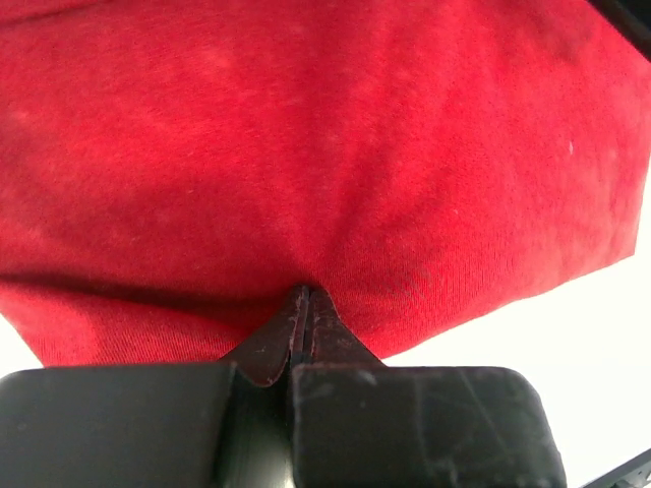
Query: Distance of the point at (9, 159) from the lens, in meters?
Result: 0.104 metres.
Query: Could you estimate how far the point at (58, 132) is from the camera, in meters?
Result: 0.108 metres.
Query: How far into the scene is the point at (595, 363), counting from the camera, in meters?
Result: 0.286 metres.
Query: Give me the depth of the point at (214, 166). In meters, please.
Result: 0.127 metres.
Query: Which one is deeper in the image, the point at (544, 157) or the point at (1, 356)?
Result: The point at (544, 157).
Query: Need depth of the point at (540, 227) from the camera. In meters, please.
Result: 0.176 metres.
